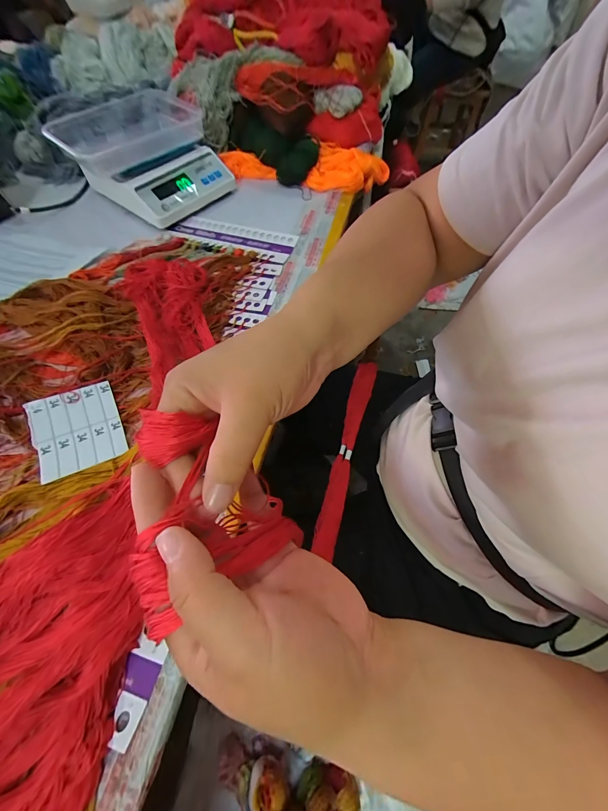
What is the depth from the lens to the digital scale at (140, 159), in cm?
60.7
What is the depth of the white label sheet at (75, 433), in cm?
34.2
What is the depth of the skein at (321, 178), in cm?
65.1
